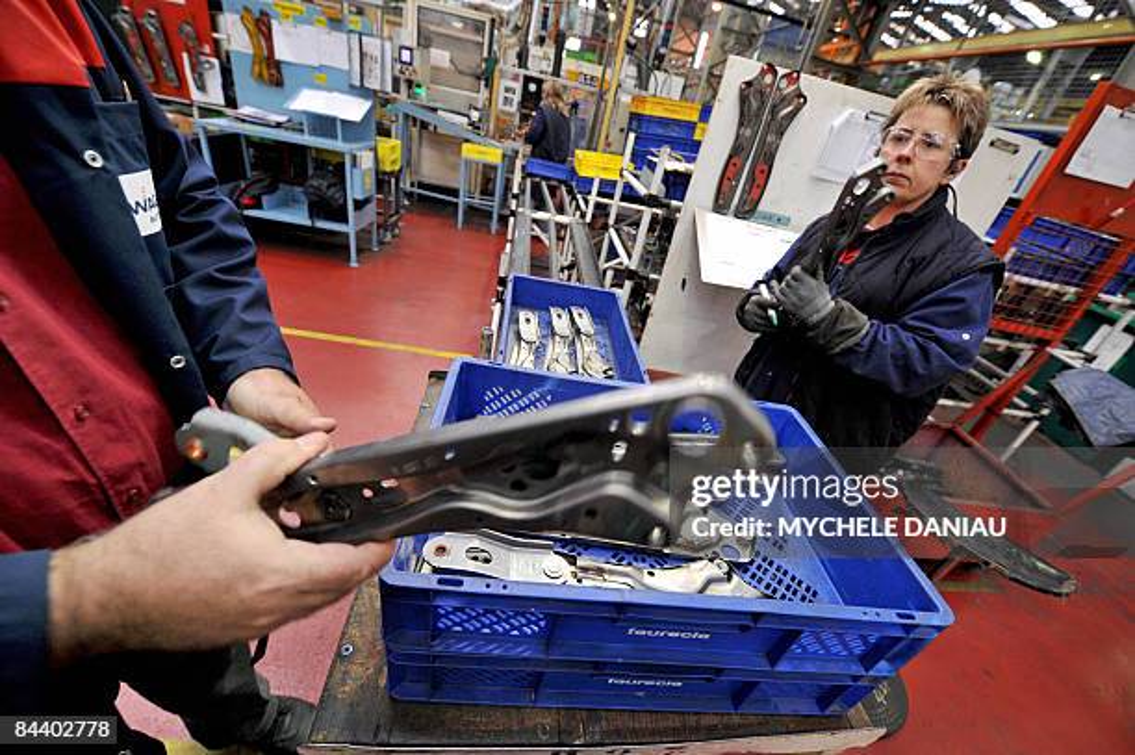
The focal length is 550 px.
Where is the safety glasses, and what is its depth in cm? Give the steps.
Position in the image: (920, 143)
Endpoints: (883, 136), (957, 149)
Span in the image = √((957 − 883)² + (149 − 136)²) = 75 px
Real span ≈ 13.1 cm
Depth = focal length × real span ÷ span in the image = 550 × 13.1 ÷ 75 = 96.1 cm
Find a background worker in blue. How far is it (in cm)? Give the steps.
Position in the image: (885, 294)
Endpoints: (822, 438), (974, 86)
Span in the image = √((974 − 822)² + (438 − 86)²) = 383 px
Real span ≈ 67.4 cm
Depth = focal length × real span ÷ span in the image = 550 × 67.4 ÷ 383 = 96.8 cm
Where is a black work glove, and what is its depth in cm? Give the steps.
Position in the image: (820, 312)
Endpoints: (783, 281), (857, 342)
Span in the image = √((857 − 783)² + (342 − 281)²) = 96 px
Real span ≈ 16.4 cm
Depth = focal length × real span ÷ span in the image = 550 × 16.4 ÷ 96 = 94.0 cm
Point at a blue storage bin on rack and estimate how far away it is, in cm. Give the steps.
Position in the image: (648, 627)
Endpoints: (381, 583), (948, 622)
Span in the image = √((948 − 381)² + (622 − 583)²) = 568 px
Real span ≈ 63.3 cm
Depth = focal length × real span ÷ span in the image = 550 × 63.3 ÷ 568 = 61.3 cm
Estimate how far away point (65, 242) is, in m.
0.509
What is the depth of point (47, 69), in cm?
49.1
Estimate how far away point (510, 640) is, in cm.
58.9
